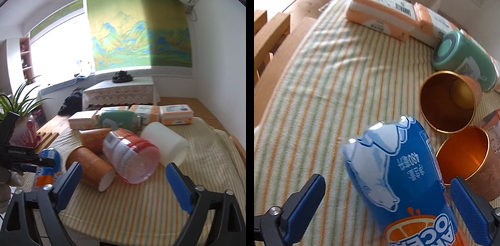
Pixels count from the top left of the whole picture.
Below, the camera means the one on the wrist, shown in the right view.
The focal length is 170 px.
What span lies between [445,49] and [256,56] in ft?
0.95

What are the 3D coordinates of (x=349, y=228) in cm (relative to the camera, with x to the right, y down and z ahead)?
(-2.7, 9.7, 13.1)

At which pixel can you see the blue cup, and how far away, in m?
(404, 187), 0.099 m

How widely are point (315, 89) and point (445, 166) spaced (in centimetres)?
17.5

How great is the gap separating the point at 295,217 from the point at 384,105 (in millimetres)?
156

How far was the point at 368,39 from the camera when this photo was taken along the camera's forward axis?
0.763 feet

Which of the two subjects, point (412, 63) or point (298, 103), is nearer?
point (298, 103)

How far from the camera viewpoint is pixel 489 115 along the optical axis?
0.21 m

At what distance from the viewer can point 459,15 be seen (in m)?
1.41

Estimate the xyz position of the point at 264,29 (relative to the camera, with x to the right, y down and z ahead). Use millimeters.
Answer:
(-181, -147, 187)

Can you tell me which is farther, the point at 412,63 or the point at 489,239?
the point at 412,63

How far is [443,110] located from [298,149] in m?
0.19

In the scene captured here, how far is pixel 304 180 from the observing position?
0.435 ft

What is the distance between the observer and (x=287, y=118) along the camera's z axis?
0.15m

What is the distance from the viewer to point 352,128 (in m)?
0.17

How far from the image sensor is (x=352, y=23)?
0.23 m

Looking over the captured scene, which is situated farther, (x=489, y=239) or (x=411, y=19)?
(x=411, y=19)

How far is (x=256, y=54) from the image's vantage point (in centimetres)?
16.9
